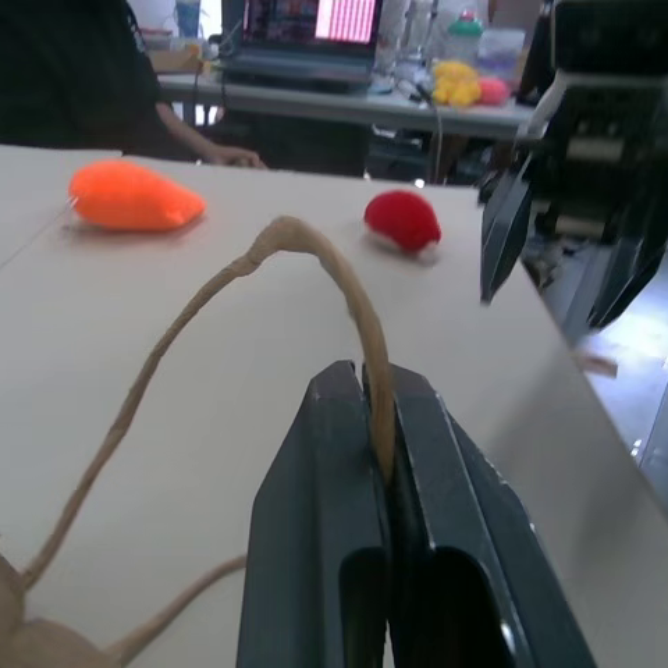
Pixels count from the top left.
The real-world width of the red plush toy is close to 6.8 cm.
